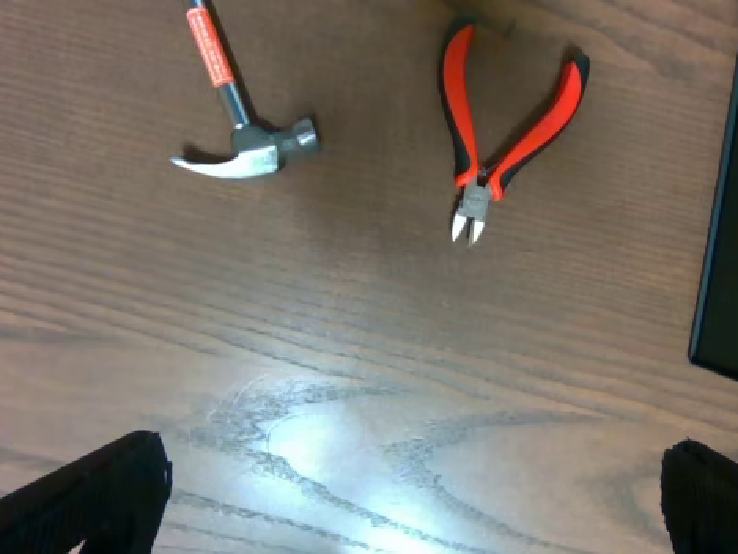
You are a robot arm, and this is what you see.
In the photo, the small hammer at pixel (263, 147) is found to the left of the gripper.
Getting the TCP in line with the pliers at pixel (483, 181) takes 1.2 in right and 0.3 in up.
Along the gripper's pointing direction, the small hammer at pixel (263, 147) lies ahead of the fingertips by 6.5 in.
